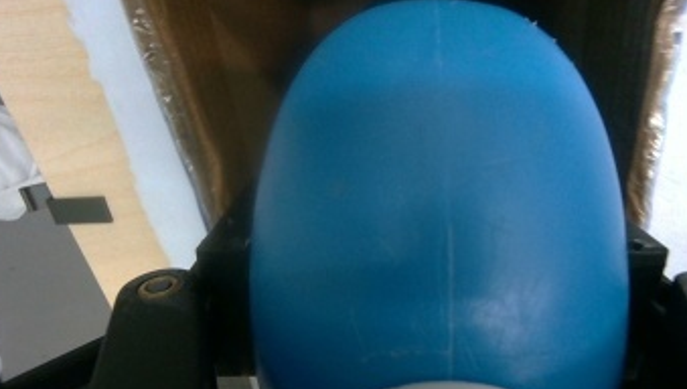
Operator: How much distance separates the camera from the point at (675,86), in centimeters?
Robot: 23.0 cm
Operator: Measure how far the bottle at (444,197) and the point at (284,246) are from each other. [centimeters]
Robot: 2.6 cm
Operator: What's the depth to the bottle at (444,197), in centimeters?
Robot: 6.4 cm
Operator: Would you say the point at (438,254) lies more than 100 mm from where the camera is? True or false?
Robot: false
